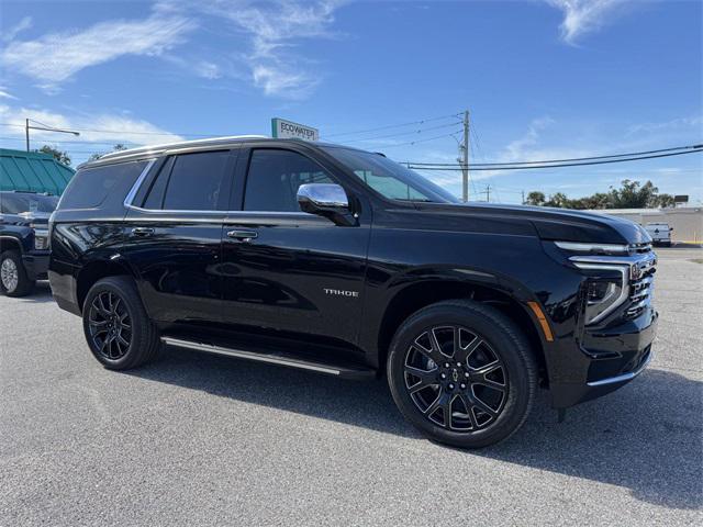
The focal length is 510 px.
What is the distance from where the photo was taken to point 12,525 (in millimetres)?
2346

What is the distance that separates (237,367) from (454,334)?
7.91 feet

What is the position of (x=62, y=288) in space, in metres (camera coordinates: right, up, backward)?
(-2.80, -0.24, -4.96)

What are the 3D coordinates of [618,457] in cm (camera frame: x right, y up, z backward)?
(155, -113, -297)

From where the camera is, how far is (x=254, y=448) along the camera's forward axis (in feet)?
10.1

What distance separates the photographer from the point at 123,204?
179 inches

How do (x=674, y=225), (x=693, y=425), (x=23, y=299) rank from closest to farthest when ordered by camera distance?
(x=693, y=425) → (x=23, y=299) → (x=674, y=225)

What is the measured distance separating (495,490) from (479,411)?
48 centimetres

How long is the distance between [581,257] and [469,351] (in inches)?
32.1

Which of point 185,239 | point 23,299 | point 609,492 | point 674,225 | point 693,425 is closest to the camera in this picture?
point 609,492

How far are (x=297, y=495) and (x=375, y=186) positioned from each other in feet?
6.54

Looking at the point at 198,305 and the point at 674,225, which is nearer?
the point at 198,305

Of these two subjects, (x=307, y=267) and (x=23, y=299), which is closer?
(x=307, y=267)

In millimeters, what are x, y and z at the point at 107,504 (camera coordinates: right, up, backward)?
(-1197, -1181, -2506)

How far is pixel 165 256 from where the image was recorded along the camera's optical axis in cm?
415

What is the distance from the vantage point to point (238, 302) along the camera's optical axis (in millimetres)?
3809

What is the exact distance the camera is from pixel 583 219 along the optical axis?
2.86 metres

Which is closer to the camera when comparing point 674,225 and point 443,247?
point 443,247

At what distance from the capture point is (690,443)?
3.15 meters

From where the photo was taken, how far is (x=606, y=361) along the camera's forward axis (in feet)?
9.20

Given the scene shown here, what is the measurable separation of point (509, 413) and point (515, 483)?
0.37m

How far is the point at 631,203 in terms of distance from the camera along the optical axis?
3044 inches

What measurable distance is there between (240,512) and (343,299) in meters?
1.41
